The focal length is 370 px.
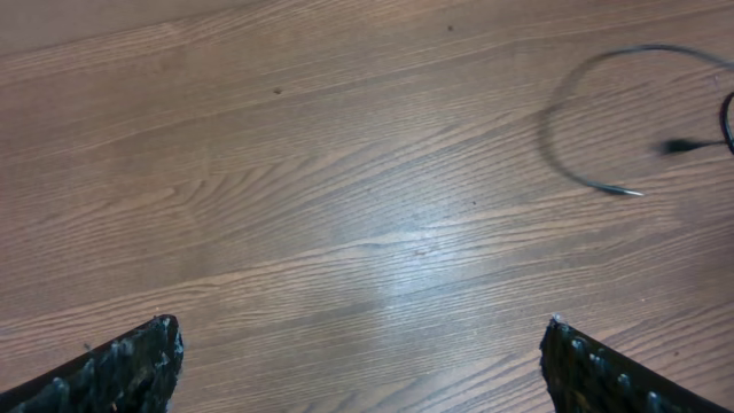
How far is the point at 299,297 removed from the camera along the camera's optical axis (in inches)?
17.12

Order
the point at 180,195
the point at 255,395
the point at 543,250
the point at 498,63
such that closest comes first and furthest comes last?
the point at 255,395, the point at 543,250, the point at 180,195, the point at 498,63

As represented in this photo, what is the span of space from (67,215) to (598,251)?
2.155 feet

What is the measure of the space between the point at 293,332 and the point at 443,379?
0.176m

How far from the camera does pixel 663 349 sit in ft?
1.348

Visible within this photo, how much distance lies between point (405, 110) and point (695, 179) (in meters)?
0.371

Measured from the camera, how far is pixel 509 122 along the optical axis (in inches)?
19.07

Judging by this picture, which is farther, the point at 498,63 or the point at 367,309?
the point at 498,63

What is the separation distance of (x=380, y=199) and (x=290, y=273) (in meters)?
0.140

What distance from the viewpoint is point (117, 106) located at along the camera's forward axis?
1.659ft

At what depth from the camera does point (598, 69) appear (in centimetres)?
50.1

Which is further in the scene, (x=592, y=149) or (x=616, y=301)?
(x=592, y=149)

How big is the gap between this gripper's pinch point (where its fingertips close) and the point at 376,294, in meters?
0.345

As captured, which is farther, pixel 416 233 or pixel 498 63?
pixel 498 63

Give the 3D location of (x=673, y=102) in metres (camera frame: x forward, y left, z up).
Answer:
(0.486, -0.402, 0.137)

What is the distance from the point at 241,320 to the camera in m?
0.430

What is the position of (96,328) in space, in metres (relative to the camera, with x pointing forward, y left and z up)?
(0.432, 0.318, -0.142)

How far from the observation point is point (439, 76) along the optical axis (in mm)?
504

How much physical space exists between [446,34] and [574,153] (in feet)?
0.770

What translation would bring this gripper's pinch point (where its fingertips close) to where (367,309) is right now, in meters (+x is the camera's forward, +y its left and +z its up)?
(0.335, 0.000, -0.084)

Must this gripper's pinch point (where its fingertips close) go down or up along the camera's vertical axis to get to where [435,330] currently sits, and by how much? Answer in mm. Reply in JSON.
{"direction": "down", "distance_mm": 107}

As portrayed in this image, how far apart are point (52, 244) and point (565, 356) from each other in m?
0.576

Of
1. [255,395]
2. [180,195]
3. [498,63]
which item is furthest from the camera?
[498,63]

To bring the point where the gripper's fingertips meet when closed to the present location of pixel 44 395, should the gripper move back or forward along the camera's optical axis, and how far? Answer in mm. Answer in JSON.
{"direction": "back", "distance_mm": 36}

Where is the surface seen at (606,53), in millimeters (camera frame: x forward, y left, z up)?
(507, -326, 211)

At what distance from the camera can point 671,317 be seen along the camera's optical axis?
1.376 feet

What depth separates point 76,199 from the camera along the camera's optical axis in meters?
0.473
